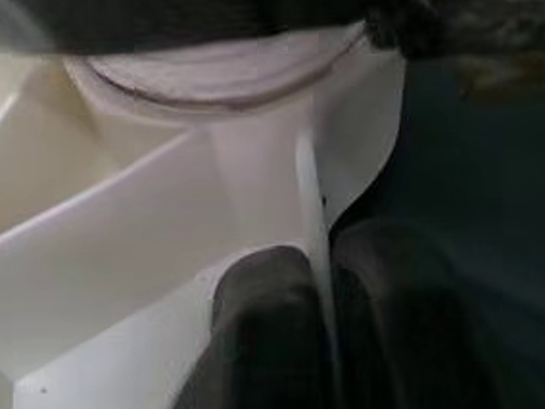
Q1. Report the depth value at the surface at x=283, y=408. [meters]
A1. 0.063 meters

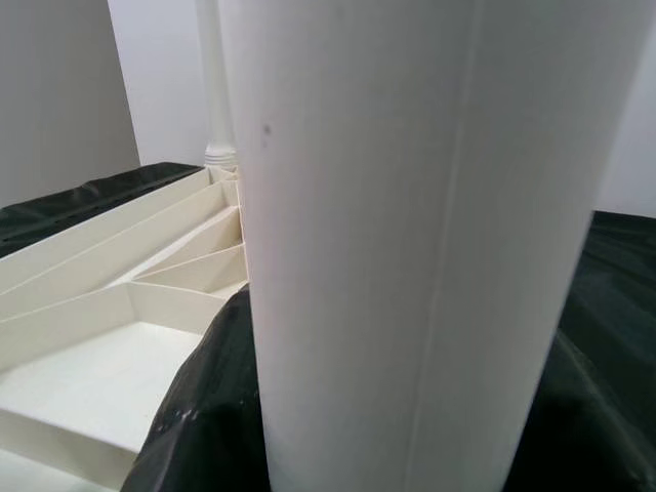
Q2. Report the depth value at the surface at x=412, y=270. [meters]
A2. 0.051 meters

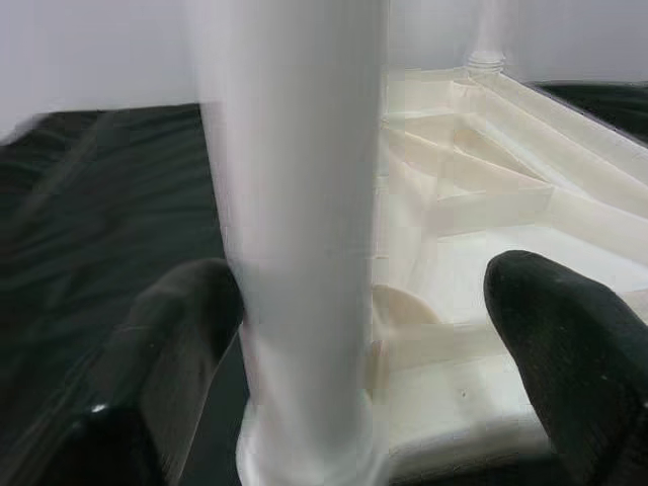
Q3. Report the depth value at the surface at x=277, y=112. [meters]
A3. 0.070 meters

